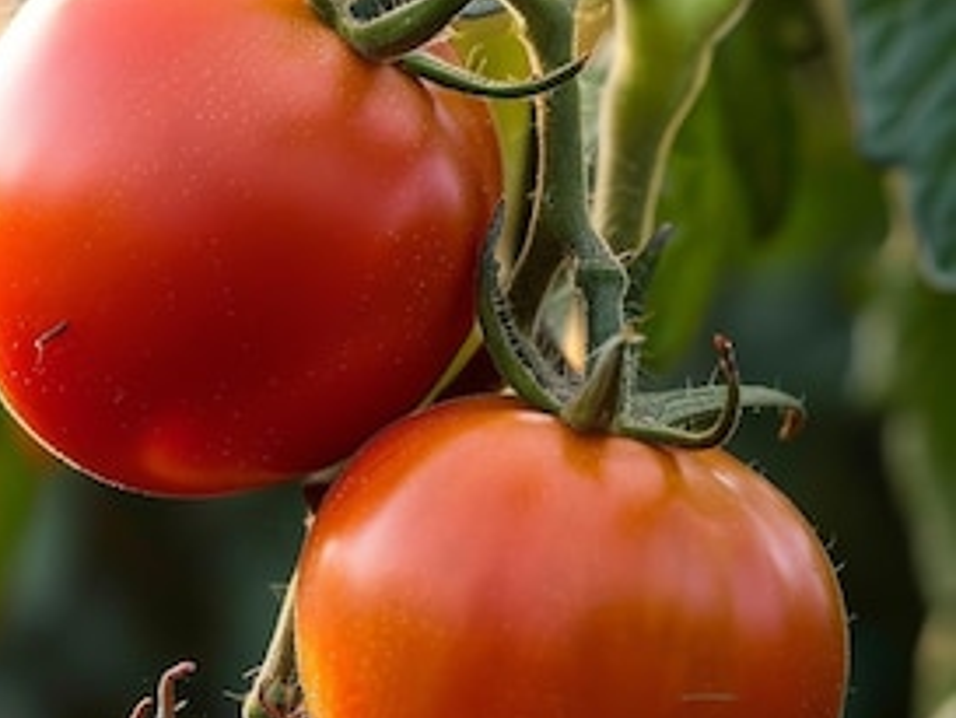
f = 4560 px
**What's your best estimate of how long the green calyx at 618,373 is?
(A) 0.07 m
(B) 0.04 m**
B

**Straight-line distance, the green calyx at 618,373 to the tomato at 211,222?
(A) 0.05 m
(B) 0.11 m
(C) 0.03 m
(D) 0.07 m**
A

